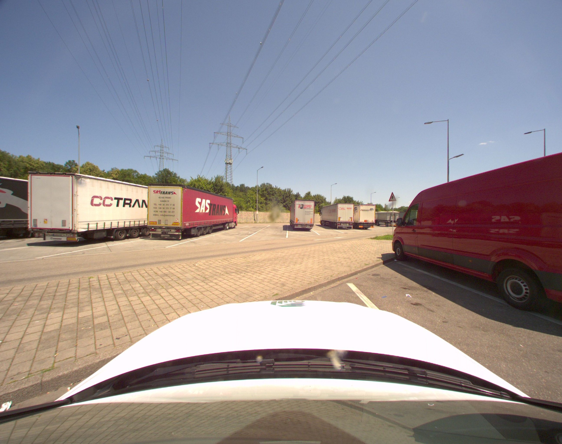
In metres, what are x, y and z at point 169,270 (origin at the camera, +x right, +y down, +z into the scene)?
(-3.20, 1.37, 5.83)

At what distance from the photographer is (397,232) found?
8.28 meters

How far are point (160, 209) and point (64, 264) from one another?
7.95m

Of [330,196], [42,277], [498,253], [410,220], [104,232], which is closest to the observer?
[498,253]

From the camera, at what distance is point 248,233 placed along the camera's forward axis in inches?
892

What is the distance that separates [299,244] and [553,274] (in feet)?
34.8

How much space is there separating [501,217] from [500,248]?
57 cm

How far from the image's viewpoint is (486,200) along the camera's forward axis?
4250 millimetres

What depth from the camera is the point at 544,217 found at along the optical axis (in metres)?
3.23

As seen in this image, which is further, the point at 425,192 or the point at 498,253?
the point at 425,192

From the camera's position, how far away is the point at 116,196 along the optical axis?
556 inches

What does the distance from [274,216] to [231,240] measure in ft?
121

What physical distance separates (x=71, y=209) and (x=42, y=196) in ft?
6.64

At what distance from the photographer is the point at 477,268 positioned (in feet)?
14.4

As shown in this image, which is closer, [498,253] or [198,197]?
[498,253]

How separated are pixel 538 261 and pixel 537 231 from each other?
449 millimetres

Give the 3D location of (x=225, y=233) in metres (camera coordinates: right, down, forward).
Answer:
(-6.19, 1.29, 21.74)

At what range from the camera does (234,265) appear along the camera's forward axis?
21.3 feet

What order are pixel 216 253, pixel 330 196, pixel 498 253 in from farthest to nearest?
pixel 330 196 > pixel 216 253 > pixel 498 253

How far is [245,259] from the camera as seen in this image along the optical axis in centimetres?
758

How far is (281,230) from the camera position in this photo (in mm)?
28303

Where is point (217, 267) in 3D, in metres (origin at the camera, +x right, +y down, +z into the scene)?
(-2.01, 1.37, 6.23)

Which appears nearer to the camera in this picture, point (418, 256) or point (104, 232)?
point (418, 256)
